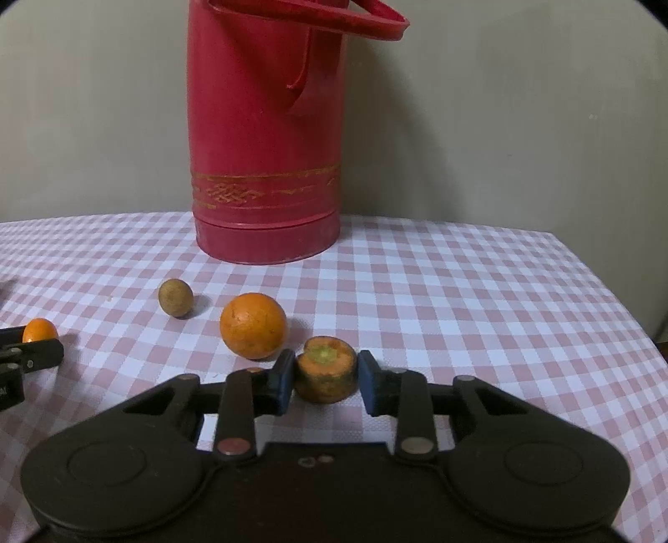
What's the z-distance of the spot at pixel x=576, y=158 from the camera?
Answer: 0.324 meters
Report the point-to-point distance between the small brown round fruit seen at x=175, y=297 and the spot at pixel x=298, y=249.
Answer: 0.118 meters
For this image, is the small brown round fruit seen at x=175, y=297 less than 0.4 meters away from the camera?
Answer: Yes
